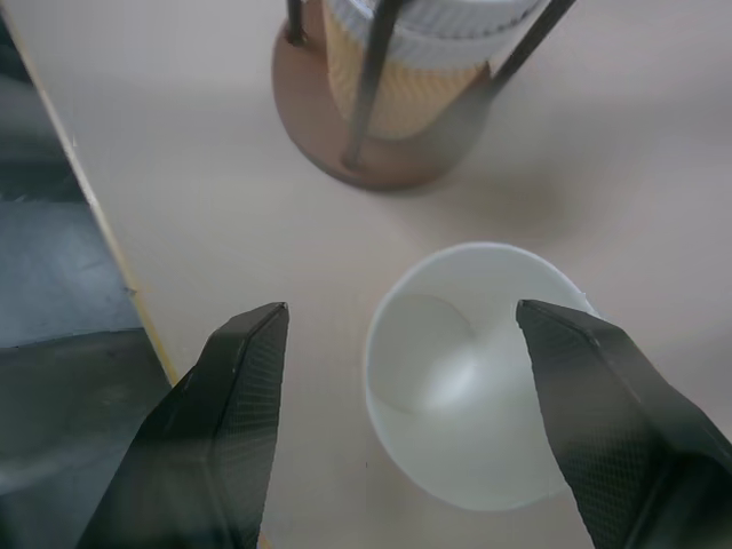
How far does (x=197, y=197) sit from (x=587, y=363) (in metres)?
0.185

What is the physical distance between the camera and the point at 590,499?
0.072 meters

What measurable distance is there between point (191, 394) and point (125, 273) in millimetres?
162

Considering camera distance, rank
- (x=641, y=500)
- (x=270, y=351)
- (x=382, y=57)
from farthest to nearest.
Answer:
1. (x=382, y=57)
2. (x=270, y=351)
3. (x=641, y=500)

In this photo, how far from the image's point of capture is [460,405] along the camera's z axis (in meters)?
0.202

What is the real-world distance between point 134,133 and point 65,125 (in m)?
0.031

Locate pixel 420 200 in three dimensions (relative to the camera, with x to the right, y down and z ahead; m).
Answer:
(0.030, -0.036, 0.224)

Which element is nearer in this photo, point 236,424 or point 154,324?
point 236,424

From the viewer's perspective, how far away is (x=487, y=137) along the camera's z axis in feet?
0.760

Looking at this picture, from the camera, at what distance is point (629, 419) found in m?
0.064

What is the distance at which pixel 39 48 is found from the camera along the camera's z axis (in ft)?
0.692

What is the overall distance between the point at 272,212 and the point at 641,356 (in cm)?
17.3

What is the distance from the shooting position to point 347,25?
139 mm

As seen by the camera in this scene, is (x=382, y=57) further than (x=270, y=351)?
Yes

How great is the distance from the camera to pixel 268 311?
3.73 inches

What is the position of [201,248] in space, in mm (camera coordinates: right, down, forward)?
(-73, -12, 209)

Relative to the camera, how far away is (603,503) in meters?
0.069
